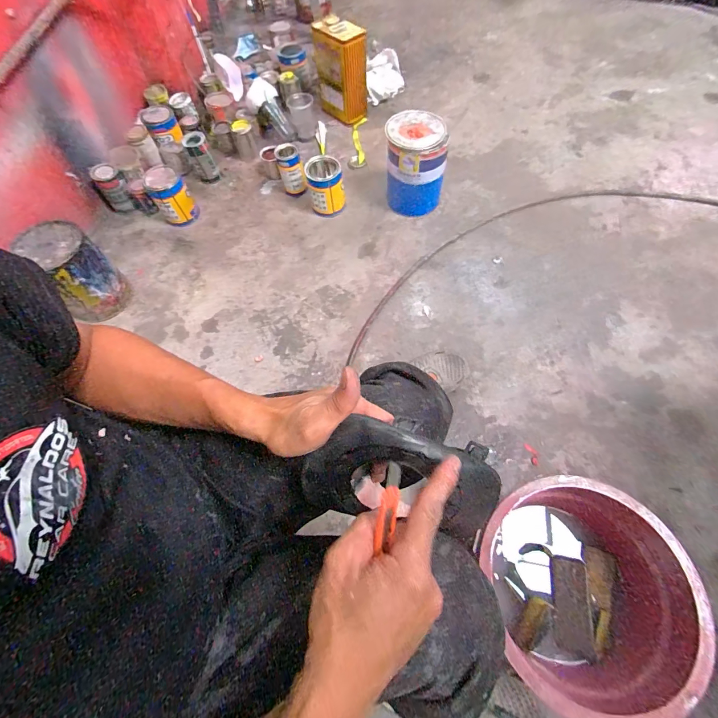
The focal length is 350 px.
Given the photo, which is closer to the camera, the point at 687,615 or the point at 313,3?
the point at 687,615

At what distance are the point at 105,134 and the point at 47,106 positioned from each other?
0.513ft

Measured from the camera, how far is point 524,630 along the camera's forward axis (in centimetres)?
52.0

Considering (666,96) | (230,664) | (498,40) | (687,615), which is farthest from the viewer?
(498,40)

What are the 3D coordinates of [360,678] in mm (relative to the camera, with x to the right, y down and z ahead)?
(1, 182, 202)

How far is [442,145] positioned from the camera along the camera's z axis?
2.929 feet

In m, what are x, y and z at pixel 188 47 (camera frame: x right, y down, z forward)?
(-0.547, -1.002, 1.141)

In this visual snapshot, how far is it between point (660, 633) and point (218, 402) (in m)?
0.655

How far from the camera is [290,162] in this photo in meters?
1.019

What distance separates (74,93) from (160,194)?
0.310 m

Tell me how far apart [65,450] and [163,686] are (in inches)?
8.09

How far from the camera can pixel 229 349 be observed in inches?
35.60

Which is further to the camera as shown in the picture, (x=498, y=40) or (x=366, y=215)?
(x=498, y=40)

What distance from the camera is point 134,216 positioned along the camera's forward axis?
1085 mm

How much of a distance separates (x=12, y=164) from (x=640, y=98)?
1868 mm

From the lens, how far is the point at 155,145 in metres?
1.061

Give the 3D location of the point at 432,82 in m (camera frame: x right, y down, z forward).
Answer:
(0.271, -1.014, 1.303)

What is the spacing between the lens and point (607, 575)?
0.579m

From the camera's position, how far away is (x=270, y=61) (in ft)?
4.149

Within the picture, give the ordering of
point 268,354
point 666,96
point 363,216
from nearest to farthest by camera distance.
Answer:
1. point 268,354
2. point 363,216
3. point 666,96

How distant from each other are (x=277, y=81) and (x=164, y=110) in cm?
38.6

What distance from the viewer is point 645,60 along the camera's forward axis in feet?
4.178

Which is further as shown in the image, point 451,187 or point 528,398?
point 451,187
